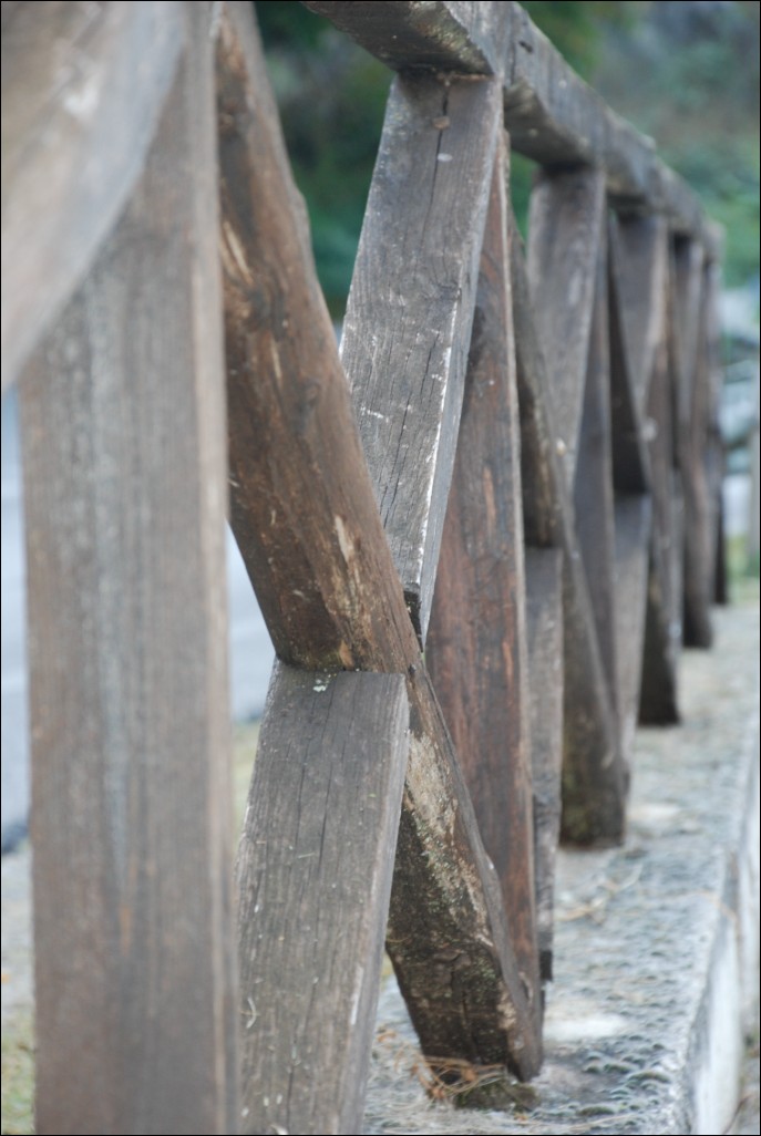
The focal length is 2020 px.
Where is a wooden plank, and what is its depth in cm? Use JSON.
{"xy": [132, 657], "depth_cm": 122.3}
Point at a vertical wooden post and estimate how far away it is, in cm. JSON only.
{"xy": [487, 599], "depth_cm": 192.3}
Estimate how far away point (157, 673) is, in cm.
122.7
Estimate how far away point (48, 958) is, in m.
1.24
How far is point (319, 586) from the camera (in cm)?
146.2
